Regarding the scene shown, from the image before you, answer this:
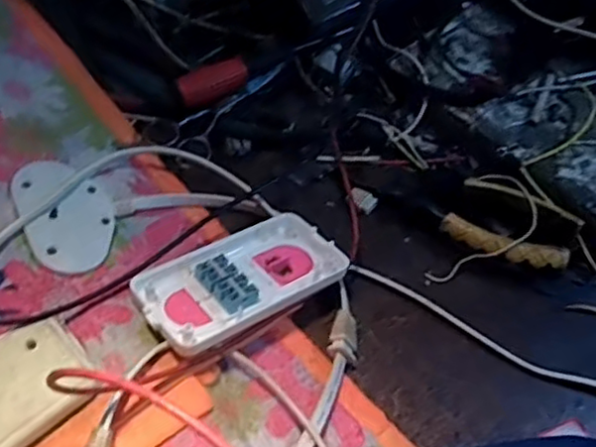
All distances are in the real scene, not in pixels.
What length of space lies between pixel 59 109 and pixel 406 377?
0.943 ft

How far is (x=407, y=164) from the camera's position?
486mm

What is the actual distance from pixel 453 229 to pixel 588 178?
100mm

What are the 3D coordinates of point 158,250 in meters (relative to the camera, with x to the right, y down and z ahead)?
(-0.087, 0.017, 0.400)

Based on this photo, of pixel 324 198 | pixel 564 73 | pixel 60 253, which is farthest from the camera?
pixel 564 73

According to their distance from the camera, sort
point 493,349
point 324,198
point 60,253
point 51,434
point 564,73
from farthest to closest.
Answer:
point 564,73, point 324,198, point 493,349, point 60,253, point 51,434

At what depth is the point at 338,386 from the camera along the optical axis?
1.221ft

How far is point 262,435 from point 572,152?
29.1 cm

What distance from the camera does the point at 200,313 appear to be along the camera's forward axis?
363mm

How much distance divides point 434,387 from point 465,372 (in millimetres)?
23

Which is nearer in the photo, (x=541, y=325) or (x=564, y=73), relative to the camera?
(x=541, y=325)

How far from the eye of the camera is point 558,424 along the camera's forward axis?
0.39 metres

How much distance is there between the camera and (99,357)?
34.2 centimetres

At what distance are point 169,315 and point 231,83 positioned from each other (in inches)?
7.54

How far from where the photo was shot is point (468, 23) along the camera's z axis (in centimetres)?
55.1

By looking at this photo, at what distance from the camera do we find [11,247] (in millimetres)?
365

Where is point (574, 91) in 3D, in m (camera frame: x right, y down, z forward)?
(0.197, -0.093, 0.504)

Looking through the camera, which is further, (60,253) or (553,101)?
(553,101)

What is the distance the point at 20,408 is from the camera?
31.0 centimetres

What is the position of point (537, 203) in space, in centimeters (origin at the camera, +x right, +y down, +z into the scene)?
(15.3, -1.1, 44.3)

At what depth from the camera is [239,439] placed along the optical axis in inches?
13.43

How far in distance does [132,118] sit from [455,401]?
29.5 cm
